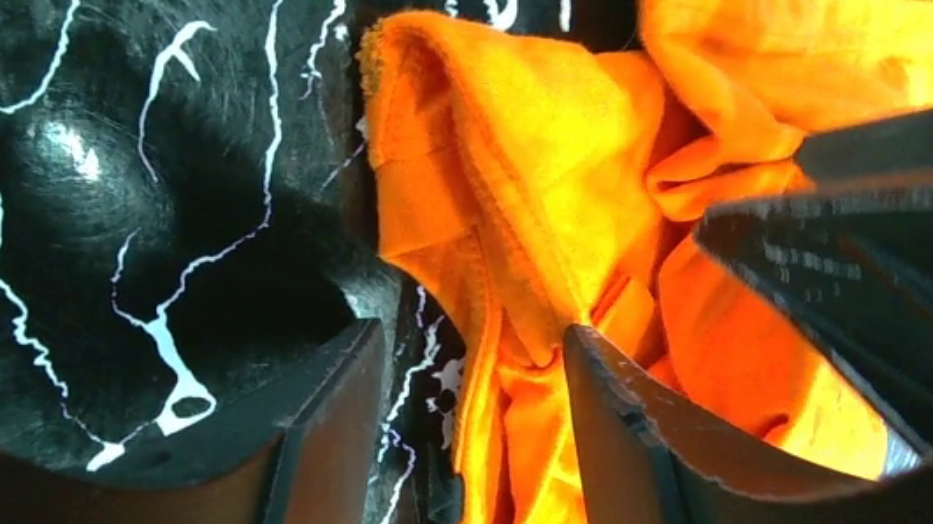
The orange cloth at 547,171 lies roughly 0.041 m from the fingertips.
